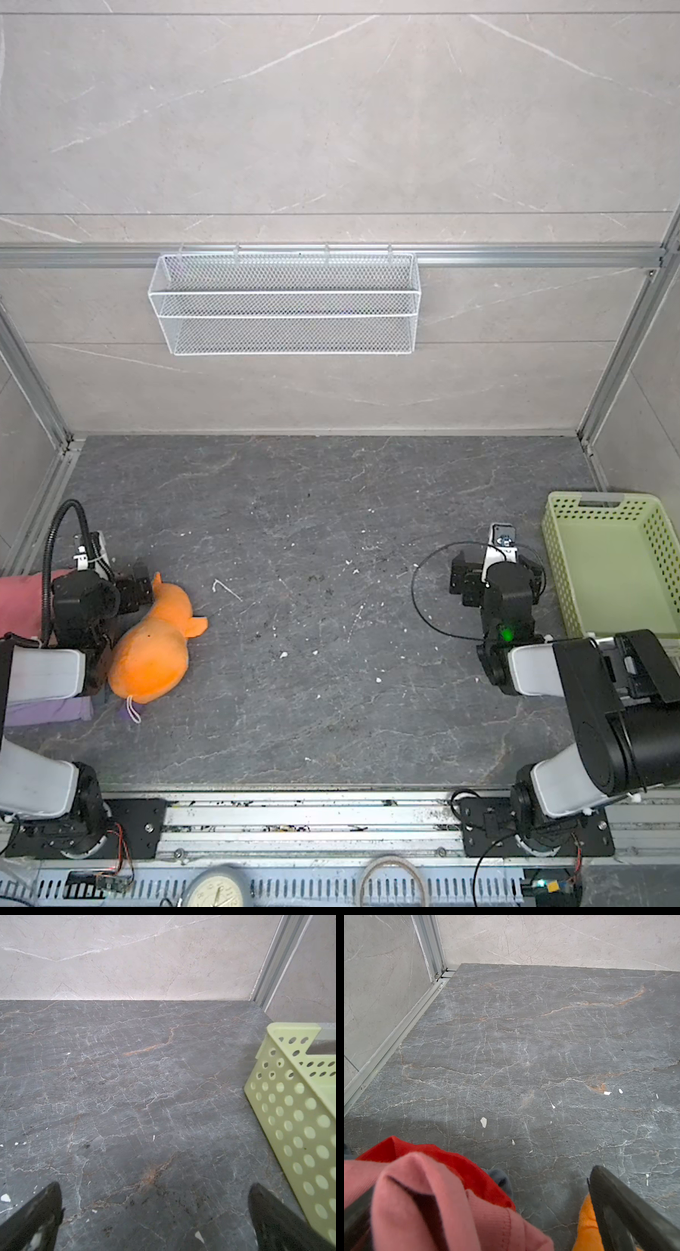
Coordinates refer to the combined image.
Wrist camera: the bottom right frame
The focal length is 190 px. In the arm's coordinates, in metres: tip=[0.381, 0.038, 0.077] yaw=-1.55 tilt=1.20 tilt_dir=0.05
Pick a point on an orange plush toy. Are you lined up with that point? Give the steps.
Orange plush toy: at (585, 1229)
Where the gripper would land if it went straight down: (501, 1209)
Error right in the picture ≈ 0.054 m
Error up in the picture ≈ -0.013 m
Picture right, in the arm's axes = (cos(yaw), sin(yaw)) = (cos(-1.55), sin(-1.55)) = (0.021, -1.000)
Picture up, in the arm's axes = (-sin(yaw), cos(yaw)) = (1.000, 0.021)
Move = error right × picture right + error up × picture up = 0.054 × (0.021, -1.000) + (-0.013) × (1.000, 0.021) = (-0.012, -0.054) m
Target = tip + move = (0.381, 0.038) + (-0.012, -0.054) = (0.369, -0.016) m
Distance to move = √((-0.012)² + (-0.054)²) = 0.055 m
Lined up (within 0.02 m)? 0.055 ≥ 0.02, so no
